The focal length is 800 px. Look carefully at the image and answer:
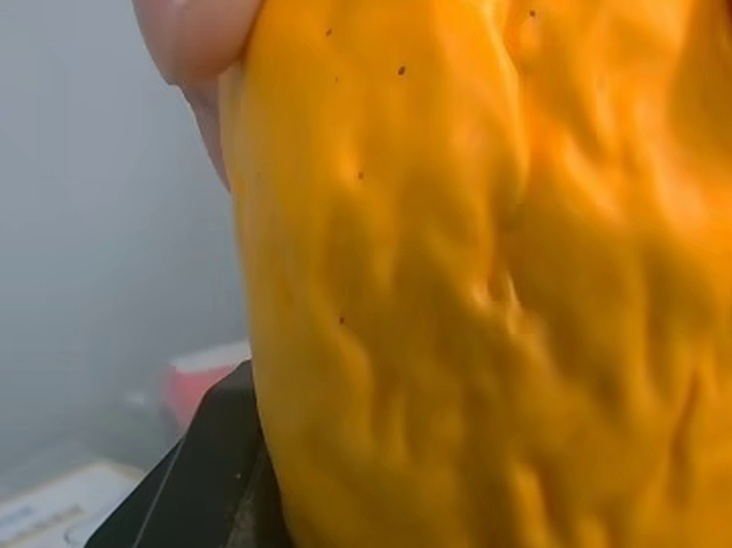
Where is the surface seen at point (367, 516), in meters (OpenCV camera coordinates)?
(0.000, 0.018, 0.060)

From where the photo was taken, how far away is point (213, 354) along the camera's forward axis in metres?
0.617

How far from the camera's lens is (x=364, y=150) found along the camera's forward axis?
59mm

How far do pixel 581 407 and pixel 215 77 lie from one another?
0.136 feet

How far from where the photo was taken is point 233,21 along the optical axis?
6.4cm

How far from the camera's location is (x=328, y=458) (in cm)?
6.1

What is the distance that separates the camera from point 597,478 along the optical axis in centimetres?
5.5

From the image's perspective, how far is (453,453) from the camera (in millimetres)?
57

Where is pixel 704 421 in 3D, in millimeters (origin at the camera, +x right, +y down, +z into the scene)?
(25, 11, 56)

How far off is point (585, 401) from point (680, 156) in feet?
0.064

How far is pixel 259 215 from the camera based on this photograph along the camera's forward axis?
0.213ft

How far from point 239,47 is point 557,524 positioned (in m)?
0.045

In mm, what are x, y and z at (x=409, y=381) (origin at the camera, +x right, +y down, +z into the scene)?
(3, 8, 58)

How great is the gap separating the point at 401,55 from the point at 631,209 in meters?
0.020

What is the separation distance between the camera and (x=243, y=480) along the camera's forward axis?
67 mm

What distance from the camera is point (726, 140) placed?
59mm
